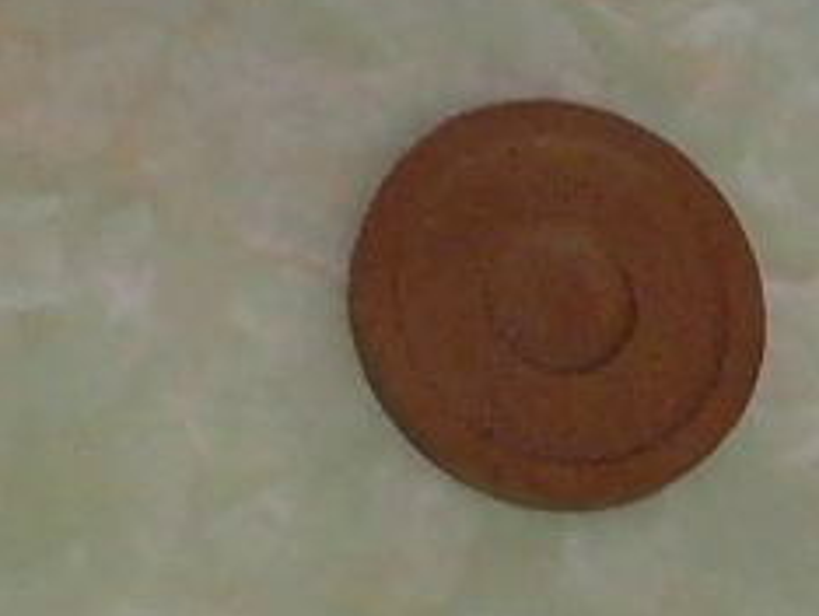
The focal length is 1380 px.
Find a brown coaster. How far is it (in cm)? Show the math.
Location: (558, 281)
Edge pixels: (351, 304), (761, 304)
Size in the image = 761 − 351 = 410 px
True size ≈ 10.9 cm
Depth = focal length × true size ÷ size in the image = 1380 × 10.9 ÷ 410 = 36.7 cm
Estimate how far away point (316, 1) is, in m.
0.371
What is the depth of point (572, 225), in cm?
35.9
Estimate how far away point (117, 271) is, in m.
0.342
